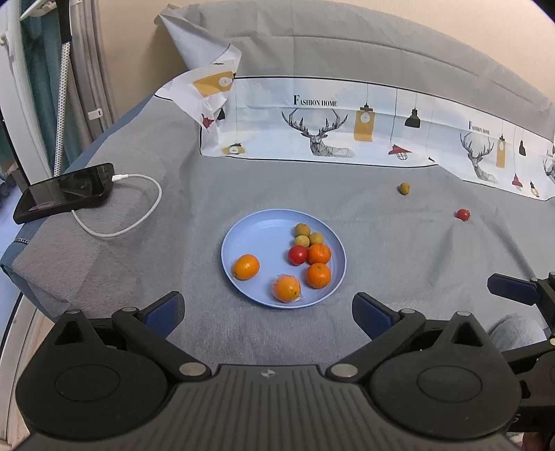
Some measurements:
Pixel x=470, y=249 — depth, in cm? Approx. 43.5 cm
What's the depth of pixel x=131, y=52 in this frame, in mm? Approx. 672 mm
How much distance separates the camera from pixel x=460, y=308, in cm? Approx. 33.4 cm
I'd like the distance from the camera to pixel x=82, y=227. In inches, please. Approx. 9.2 in
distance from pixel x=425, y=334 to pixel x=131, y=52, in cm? Approx. 107.6 cm
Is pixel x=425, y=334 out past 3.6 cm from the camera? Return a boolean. True
